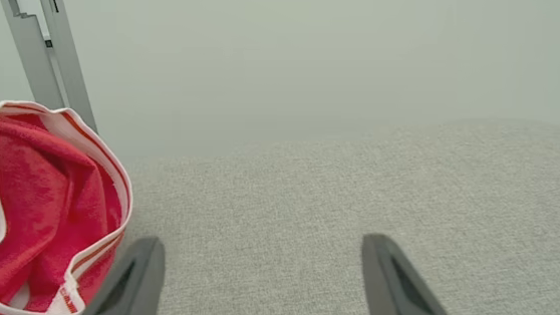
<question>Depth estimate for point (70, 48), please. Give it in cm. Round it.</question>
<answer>Roughly 70 cm</answer>
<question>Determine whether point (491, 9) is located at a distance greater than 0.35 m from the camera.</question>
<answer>Yes</answer>
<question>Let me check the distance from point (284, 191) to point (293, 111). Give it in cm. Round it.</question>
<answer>Roughly 42 cm</answer>
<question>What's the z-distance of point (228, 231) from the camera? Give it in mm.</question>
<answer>Roughly 334 mm</answer>
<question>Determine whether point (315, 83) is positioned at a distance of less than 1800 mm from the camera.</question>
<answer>Yes</answer>
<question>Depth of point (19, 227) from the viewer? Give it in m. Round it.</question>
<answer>Roughly 0.24 m</answer>
